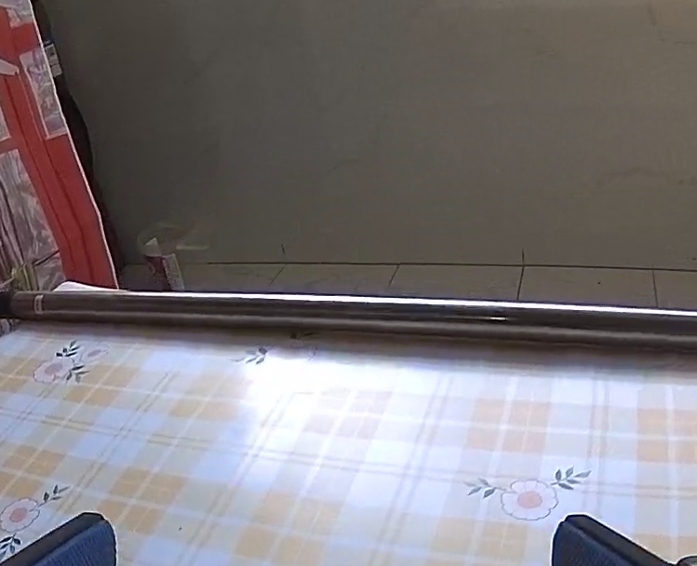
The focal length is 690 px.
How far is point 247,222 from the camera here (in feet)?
5.70

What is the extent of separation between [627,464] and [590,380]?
81mm

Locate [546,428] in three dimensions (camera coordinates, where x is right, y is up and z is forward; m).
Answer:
(0.121, -0.087, 0.403)

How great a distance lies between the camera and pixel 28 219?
3.235ft

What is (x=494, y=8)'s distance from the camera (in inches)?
50.89

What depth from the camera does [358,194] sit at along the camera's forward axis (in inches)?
62.98

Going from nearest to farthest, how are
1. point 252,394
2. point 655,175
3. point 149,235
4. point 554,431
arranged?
point 554,431 → point 252,394 → point 655,175 → point 149,235

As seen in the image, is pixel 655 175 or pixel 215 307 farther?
pixel 655 175

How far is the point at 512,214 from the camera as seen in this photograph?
150.2 centimetres

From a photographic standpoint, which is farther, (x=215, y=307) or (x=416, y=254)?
(x=416, y=254)

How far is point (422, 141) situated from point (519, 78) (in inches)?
10.19

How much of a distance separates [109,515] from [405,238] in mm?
1279

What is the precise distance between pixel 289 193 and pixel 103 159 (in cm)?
53.9

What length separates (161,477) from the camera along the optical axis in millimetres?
419

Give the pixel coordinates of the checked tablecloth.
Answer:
(427, 462)

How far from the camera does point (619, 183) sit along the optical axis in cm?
138.3

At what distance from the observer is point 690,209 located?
1353 millimetres

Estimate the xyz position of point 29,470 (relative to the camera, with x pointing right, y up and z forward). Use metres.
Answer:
(-0.227, -0.129, 0.443)
